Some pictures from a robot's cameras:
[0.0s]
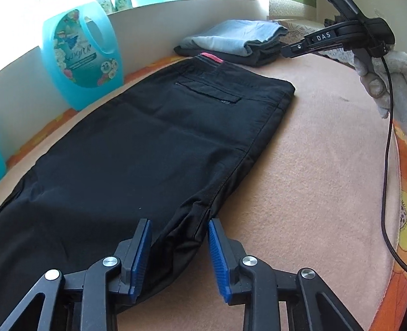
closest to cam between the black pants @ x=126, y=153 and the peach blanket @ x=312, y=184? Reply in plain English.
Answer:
I'd say the peach blanket.
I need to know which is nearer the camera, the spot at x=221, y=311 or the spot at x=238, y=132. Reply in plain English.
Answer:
The spot at x=221, y=311 is in front.
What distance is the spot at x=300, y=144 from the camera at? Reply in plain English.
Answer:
Roughly 226mm from the viewpoint.
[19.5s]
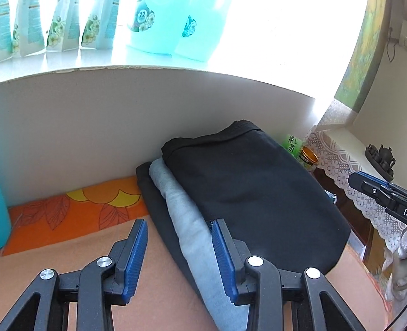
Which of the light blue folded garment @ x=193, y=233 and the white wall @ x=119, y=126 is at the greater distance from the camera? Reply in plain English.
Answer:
The white wall, it's more distant.
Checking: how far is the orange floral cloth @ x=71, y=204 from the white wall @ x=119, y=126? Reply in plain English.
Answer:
approx 131mm
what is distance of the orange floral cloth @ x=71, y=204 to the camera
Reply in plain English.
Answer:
Close to 233mm.
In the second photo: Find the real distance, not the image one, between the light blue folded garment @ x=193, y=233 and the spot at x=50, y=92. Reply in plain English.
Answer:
Around 217mm.
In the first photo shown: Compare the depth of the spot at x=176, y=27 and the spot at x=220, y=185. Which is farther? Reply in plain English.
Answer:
The spot at x=176, y=27 is deeper.
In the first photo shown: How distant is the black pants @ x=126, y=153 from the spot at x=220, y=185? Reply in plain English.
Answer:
Looks like 116mm.
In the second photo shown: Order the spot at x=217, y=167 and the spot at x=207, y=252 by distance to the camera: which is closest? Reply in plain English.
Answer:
Closer: the spot at x=207, y=252
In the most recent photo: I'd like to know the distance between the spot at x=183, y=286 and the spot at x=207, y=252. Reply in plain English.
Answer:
I'd say 61mm.
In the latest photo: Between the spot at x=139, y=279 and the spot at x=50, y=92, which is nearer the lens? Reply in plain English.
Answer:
Closer: the spot at x=50, y=92
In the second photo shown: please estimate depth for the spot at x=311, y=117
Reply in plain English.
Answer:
Its depth is about 657mm.
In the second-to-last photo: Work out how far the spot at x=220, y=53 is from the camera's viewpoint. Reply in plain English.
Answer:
It's roughly 416mm from the lens.
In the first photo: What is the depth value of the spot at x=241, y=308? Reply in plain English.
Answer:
The camera is 109mm from the spot at x=241, y=308.
